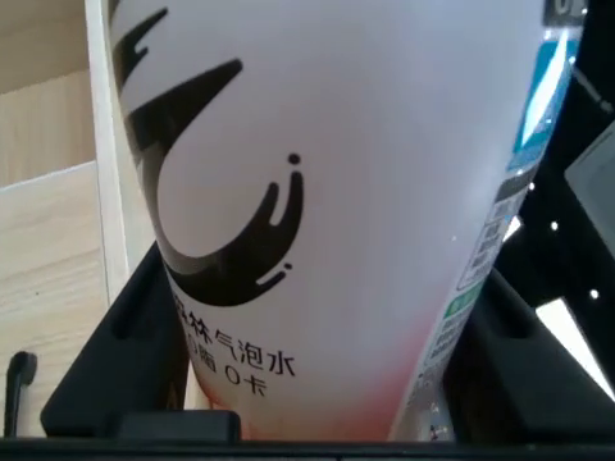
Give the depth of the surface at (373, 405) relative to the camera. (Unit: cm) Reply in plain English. Relative to the camera, the surface at (373, 405) sits at a depth of 7.6 centimetres.
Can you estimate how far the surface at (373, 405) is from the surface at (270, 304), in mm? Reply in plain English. Taking depth into account, the surface at (270, 304) and the surface at (373, 405) are 29 millimetres apart.
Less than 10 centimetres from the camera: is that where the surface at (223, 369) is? Yes.
